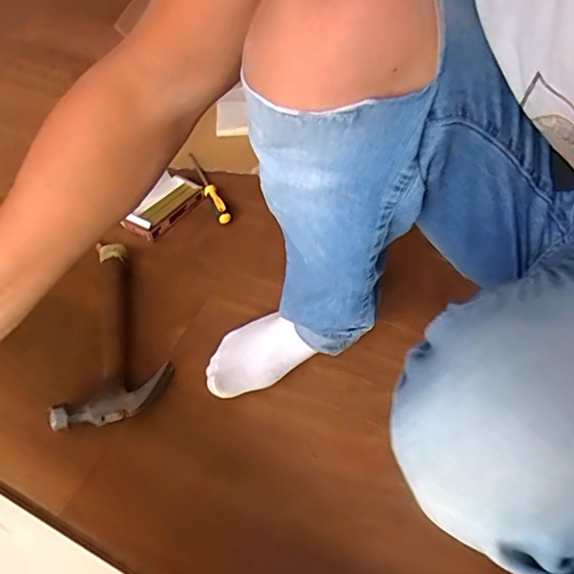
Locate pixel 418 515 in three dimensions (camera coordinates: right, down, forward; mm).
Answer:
(147, 254, 559)

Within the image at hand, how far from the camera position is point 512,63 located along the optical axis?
11.45 inches

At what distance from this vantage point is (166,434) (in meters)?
0.62

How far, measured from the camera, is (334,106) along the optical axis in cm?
29.5

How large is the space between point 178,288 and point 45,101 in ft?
2.04

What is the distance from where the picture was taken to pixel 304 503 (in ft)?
1.87

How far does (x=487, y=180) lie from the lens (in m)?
0.37

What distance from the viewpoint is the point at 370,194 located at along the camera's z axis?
36.2cm

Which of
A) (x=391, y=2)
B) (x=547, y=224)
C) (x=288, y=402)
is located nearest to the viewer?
(x=391, y=2)

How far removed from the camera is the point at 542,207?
425mm

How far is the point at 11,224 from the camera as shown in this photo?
0.39 meters

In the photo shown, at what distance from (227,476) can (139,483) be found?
0.10 metres

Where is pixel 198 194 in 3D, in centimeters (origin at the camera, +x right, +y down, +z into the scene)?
(-15.0, -15.6, 85.0)

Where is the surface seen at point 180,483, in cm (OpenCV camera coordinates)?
(-12.3, 22.6, 57.8)

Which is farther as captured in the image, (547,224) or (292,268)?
(292,268)

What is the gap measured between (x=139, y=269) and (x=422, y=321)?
0.43m

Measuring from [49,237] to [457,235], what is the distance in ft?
1.13

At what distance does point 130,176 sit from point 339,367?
382 millimetres

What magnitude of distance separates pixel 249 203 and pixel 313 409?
1.260 feet

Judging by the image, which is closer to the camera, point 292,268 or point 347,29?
point 347,29

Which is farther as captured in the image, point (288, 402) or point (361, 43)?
point (288, 402)

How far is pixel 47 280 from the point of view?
0.42 m

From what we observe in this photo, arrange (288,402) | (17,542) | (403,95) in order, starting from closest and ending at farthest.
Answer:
(403,95) → (17,542) → (288,402)
